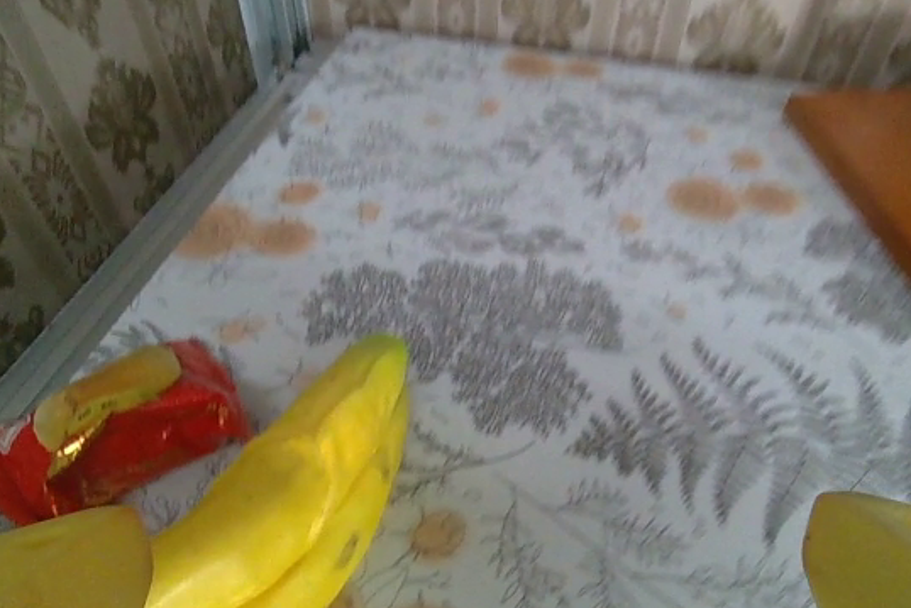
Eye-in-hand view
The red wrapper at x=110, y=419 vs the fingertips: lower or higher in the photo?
The red wrapper at x=110, y=419 is higher in the photo.
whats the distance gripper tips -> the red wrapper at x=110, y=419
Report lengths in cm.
My estimate: 18.4 cm.
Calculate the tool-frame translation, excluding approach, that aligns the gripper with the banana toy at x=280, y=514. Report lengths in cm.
It's 5.6 cm left and 7.1 cm down in the gripper's frame.
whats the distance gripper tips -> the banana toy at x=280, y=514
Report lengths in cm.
My estimate: 11.8 cm.
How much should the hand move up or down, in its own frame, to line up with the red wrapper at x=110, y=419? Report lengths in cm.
It's 6.8 cm down.
